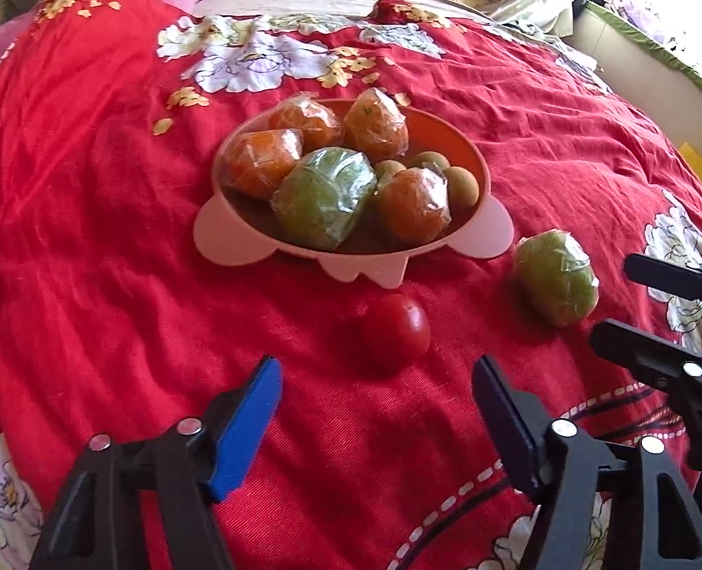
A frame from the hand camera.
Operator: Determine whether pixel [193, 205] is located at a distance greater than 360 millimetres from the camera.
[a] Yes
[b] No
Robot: [b] No
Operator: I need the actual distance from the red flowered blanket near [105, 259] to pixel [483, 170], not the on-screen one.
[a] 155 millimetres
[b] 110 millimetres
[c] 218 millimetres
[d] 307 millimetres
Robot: [c] 218 millimetres
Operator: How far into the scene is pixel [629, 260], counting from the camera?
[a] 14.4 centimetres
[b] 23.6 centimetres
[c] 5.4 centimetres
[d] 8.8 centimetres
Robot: [a] 14.4 centimetres
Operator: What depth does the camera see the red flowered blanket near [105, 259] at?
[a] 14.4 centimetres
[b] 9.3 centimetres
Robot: [a] 14.4 centimetres
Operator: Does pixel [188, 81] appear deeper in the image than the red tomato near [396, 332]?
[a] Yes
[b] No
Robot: [a] Yes
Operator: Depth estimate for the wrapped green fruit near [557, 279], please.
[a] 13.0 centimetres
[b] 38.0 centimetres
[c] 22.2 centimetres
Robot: [a] 13.0 centimetres
